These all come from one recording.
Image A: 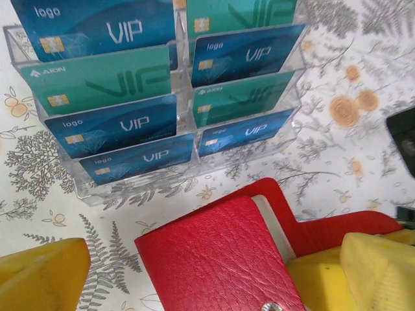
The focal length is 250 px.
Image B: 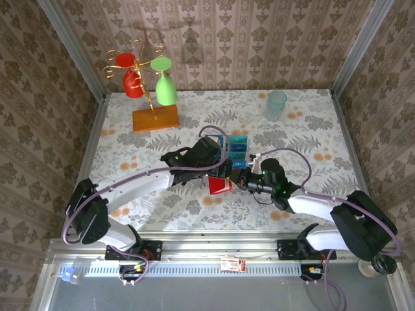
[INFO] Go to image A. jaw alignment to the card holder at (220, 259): 0in right / 1in down.
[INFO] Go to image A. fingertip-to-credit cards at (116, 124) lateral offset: 3in left.
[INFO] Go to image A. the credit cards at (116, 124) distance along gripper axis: 4in.
